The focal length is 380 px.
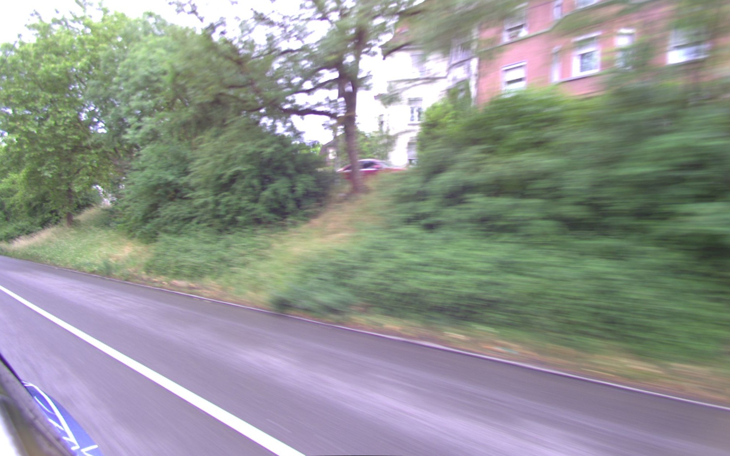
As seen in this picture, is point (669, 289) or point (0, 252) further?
point (0, 252)

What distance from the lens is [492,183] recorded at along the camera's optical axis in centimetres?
663

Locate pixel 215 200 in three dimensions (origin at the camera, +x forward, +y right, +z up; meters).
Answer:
(12.60, -4.78, 0.85)

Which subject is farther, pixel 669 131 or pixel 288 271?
pixel 288 271

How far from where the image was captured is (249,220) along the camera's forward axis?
12.4 m

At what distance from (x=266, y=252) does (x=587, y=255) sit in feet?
26.7

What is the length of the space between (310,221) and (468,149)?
6.23 meters

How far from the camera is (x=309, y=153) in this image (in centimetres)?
1274

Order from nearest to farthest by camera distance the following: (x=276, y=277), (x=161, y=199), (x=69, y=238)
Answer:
(x=276, y=277)
(x=161, y=199)
(x=69, y=238)

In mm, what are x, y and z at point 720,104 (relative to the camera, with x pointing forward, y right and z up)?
(5089, 4843, 1598)

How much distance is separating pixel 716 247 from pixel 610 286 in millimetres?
1282

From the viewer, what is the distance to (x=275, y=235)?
476 inches

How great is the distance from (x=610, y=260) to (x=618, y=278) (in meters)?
0.28

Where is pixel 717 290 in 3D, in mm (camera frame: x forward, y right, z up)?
(4512, 4256, -740)

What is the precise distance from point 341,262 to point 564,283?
4.59 metres

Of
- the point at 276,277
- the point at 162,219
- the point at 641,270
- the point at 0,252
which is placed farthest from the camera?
the point at 0,252

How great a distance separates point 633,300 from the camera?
182 inches

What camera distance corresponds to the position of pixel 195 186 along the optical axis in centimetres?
1463

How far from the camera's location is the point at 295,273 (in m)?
8.99

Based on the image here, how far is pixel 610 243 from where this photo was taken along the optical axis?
530 centimetres

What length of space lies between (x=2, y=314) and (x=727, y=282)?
38.2 feet

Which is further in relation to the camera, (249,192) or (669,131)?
(249,192)

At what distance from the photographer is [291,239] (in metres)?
11.7
